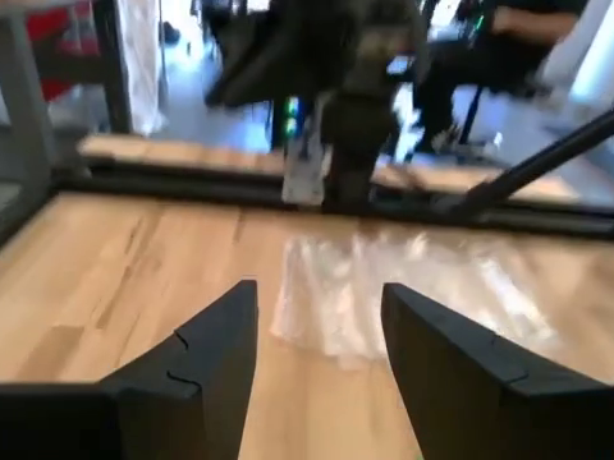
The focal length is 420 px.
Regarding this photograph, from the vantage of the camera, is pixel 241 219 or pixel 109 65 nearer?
pixel 241 219

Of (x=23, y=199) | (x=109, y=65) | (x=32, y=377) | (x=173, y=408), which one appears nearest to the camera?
(x=173, y=408)

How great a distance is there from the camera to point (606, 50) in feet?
11.489

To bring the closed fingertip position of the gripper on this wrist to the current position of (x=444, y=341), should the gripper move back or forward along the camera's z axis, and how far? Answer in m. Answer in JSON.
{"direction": "back", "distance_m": 0.035}

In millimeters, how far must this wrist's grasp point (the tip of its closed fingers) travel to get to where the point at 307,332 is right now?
265

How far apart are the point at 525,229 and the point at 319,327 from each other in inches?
13.33

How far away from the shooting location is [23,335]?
329mm

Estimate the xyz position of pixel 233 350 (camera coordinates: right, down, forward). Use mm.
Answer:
(-14, 23, 77)

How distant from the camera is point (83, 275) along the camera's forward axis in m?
0.398

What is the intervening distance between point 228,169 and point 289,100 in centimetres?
34.6

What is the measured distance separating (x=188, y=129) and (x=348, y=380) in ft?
7.687

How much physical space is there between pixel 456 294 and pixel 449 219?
138mm

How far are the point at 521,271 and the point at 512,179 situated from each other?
0.110 meters

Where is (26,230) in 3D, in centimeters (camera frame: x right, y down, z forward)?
(-31.7, 0.1, 44.9)

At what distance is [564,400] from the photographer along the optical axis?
0.164 feet

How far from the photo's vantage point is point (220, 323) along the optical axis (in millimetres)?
78

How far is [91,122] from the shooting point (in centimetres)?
213.2

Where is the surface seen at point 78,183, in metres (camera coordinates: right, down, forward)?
(-0.299, -0.061, 0.527)

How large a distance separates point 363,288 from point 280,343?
0.111 m

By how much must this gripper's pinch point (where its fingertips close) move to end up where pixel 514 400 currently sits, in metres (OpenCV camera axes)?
(0.024, 0.003, -0.052)

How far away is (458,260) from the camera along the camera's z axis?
48.5 centimetres

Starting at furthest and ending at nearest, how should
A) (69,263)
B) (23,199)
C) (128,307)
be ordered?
(23,199) > (69,263) > (128,307)

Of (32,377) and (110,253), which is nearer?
(32,377)

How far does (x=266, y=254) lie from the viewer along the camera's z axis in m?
0.458

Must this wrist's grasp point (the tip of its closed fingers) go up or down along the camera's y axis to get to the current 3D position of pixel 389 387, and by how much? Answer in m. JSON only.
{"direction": "down", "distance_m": 0.104}

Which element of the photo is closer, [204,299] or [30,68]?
[204,299]

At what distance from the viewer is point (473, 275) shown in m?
0.462
